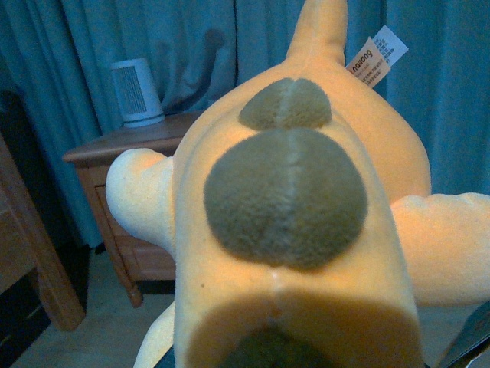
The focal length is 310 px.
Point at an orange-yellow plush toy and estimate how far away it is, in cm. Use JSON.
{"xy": [292, 205], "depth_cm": 5.7}
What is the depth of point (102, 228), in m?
0.816
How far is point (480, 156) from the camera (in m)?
0.843
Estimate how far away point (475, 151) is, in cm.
84.0
